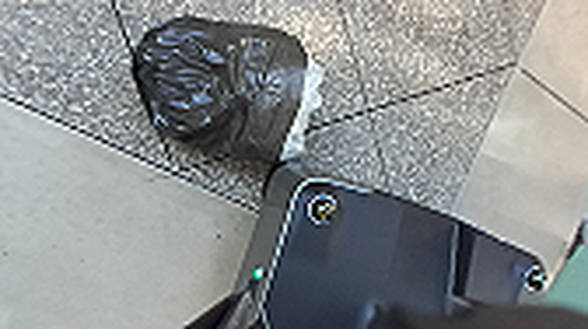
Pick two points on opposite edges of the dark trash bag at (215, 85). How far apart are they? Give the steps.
Actual size ≈ 34.6 cm
Endpoints: (135, 69), (300, 102)
Size in pixels = sqrt((300 - 135)^2 + (102 - 69)^2) = 168 px
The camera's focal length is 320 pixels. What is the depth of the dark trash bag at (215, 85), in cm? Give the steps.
Depth = focal length * actual size / size in pixels = 320 * 34.6 / 168 = 65.9 cm
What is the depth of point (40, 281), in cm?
70.1
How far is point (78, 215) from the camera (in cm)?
71.6
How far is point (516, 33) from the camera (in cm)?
113.4
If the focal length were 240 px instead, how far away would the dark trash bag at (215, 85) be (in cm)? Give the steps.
Depth = focal length * actual size / size in pixels = 240 * 34.6 / 168 = 49.4 cm
